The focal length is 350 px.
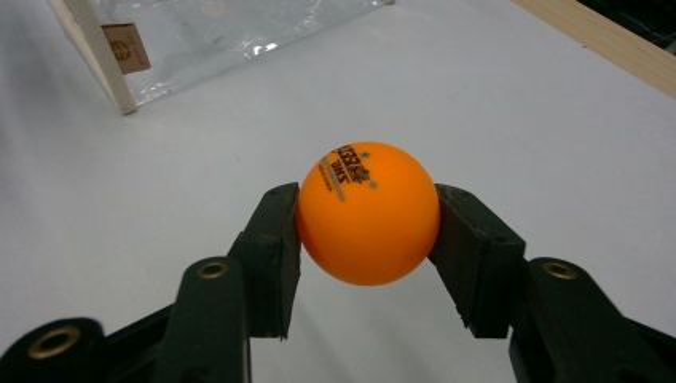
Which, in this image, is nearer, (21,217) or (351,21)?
(21,217)

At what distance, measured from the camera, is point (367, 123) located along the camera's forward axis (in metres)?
0.245

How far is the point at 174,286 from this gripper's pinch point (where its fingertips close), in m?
0.126

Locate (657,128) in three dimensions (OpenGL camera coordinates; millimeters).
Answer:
(237, 46, -254)

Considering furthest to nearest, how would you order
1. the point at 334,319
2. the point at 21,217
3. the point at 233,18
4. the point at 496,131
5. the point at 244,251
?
the point at 233,18
the point at 496,131
the point at 21,217
the point at 334,319
the point at 244,251

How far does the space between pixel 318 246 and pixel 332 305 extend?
11.6 centimetres

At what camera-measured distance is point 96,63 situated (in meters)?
0.206

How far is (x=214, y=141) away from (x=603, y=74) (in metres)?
0.311

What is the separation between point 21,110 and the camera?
237mm

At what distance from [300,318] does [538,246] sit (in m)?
0.143

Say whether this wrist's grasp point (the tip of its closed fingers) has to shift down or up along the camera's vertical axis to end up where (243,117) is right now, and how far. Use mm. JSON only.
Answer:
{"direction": "up", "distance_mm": 58}

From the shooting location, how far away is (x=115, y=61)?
0.686ft

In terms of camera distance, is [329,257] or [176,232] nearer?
[329,257]

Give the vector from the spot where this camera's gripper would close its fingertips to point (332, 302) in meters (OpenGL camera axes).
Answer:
(-0.011, -0.052, -0.069)

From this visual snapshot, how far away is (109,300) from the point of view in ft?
0.581

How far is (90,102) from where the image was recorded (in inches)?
9.56

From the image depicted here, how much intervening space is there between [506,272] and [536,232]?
0.167m

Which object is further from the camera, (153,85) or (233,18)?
(233,18)

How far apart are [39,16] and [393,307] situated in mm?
361

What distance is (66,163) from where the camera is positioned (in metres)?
0.217

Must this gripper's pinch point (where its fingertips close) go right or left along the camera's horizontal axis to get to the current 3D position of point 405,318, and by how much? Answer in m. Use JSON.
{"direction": "right", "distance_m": 0.027}

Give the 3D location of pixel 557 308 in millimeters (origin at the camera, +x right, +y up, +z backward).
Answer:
(34, -18, -52)

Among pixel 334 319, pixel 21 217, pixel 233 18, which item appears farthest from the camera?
pixel 233 18

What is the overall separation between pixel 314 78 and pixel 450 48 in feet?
0.393

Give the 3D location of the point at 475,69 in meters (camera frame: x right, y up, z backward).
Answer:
(0.112, 0.098, -0.278)

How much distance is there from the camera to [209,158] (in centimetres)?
22.4

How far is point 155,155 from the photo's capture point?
8.79 inches
